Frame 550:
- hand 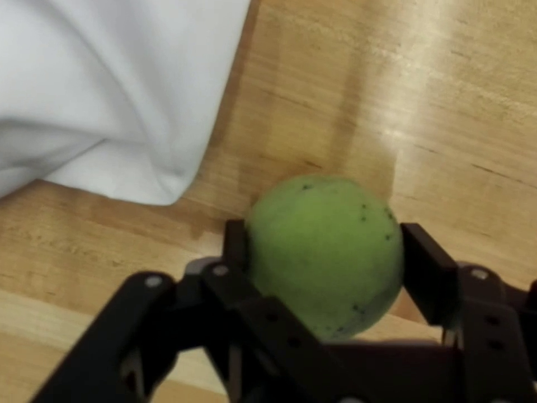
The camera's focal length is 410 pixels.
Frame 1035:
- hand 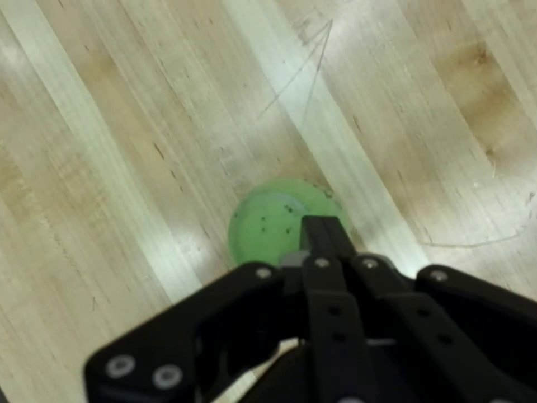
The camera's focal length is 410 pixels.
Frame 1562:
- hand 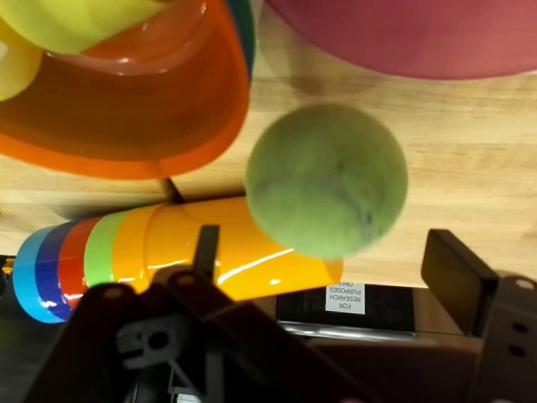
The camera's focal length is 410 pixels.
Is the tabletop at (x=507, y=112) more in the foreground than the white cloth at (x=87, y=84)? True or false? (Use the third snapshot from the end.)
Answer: false
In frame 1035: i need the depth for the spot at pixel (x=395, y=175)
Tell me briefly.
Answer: 9.4 in from the camera.
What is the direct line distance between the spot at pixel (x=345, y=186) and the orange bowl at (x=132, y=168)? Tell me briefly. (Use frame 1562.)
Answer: 3.2 in or so.
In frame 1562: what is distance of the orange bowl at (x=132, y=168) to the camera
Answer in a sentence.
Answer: It's about 6.1 in away.
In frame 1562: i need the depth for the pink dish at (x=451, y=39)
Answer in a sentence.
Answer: Its depth is about 4.5 in.
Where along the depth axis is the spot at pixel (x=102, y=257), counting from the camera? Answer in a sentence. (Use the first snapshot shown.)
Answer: It's about 7.8 in away.
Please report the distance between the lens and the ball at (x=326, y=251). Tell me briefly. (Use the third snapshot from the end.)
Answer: Roughly 5.5 in from the viewpoint.
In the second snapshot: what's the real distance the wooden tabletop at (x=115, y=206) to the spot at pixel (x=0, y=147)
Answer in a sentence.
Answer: It comes to 4.0 in.
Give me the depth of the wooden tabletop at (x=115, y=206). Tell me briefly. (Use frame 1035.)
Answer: 11.1 in from the camera.
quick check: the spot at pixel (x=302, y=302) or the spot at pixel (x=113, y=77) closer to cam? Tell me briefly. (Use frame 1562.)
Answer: the spot at pixel (x=113, y=77)
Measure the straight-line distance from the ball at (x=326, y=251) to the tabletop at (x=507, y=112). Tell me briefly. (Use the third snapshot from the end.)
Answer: Looks like 4.3 in.
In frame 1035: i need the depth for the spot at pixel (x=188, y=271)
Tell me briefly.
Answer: Around 11.0 in.
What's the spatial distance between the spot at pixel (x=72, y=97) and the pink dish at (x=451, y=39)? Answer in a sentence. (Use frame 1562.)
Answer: That's roughly 5.4 in.
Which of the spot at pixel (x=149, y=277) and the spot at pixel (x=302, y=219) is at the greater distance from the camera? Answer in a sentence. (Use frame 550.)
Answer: That's the spot at pixel (x=302, y=219).
